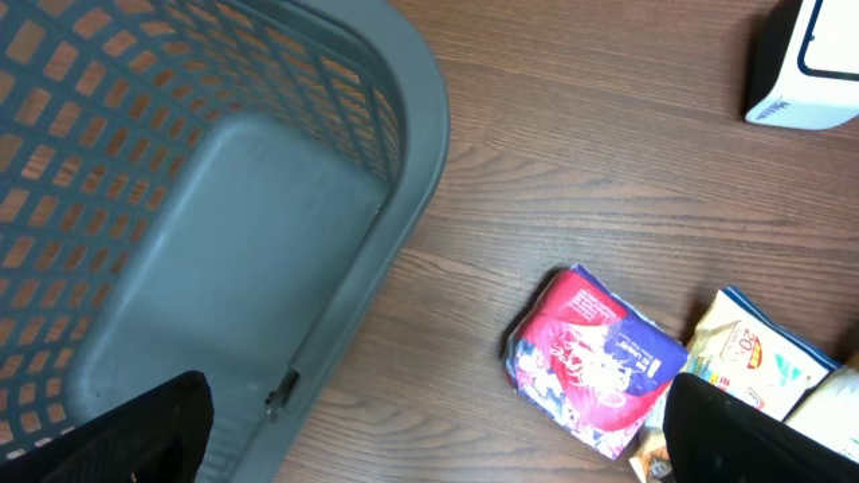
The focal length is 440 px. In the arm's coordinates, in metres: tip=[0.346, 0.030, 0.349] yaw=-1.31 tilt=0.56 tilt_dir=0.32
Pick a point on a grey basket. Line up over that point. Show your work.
Grey basket: pixel (224, 126)
Spot straight below the gripper: (442, 310)
Error right in the image ~ -0.227 m
Error up in the image ~ 0.187 m
Image right, in the arm's axes = (cos(yaw), sin(yaw)) = (cos(-1.31), sin(-1.31)) = (0.258, -0.966)
Image up, in the arm's axes = (-sin(yaw), cos(yaw)) = (0.966, 0.258)
Move = error right * image right + error up * image up = -0.227 * (0.258, -0.966) + 0.187 * (0.966, 0.258) = (0.122, 0.268) m
New position = tip + move = (0.346, 0.030) + (0.122, 0.268) = (0.468, 0.298) m
Distance to move = sqrt(0.122**2 + 0.268**2) = 0.294 m
Lined up already (within 0.02 m)? 0.294 >= 0.02, so no
